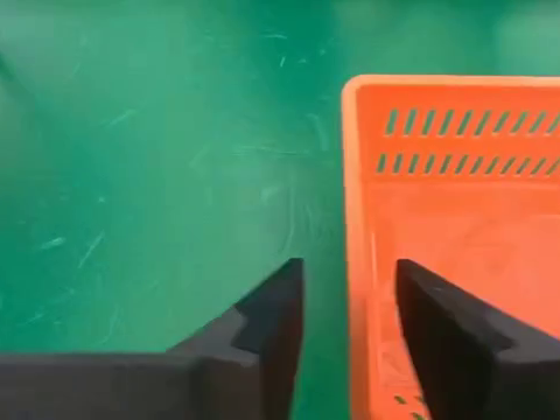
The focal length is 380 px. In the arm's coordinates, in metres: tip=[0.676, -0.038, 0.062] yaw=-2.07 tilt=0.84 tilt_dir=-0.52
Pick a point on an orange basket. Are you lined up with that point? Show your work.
Orange basket: at (516, 181)
Going straight down, the gripper lands at: (353, 279)
Error right in the image ≈ 0.073 m
Error up in the image ≈ 0.051 m
Image right, in the arm's axes = (cos(yaw), sin(yaw)) = (cos(-2.07), sin(-2.07)) = (-0.479, -0.878)
Image up, in the arm's axes = (-sin(yaw), cos(yaw)) = (0.878, -0.479)
Move = error right * image right + error up * image up = 0.073 * (-0.479, -0.878) + 0.051 * (0.878, -0.479) = (0.010, -0.089) m
Target = tip + move = (0.676, -0.038) + (0.010, -0.089) = (0.686, -0.127) m
Distance to move = sqrt(0.010^2 + (-0.089)^2) = 0.090 m
Lined up (within 0.02 m)? 0.090 >= 0.02, so no
